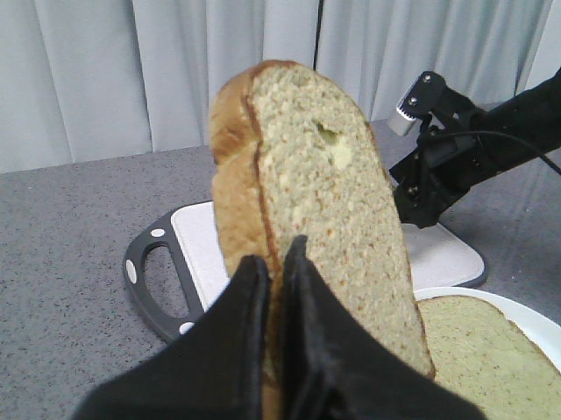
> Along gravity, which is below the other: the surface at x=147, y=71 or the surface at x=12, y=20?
the surface at x=147, y=71
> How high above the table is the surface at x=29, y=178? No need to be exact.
~0 cm
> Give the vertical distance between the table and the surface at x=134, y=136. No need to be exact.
~3 cm
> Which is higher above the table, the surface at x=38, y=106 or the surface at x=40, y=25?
the surface at x=40, y=25
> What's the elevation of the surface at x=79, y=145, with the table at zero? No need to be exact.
~3 cm
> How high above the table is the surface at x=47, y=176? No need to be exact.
~0 cm
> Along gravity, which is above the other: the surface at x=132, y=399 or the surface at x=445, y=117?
the surface at x=132, y=399
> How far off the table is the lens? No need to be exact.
~30 cm
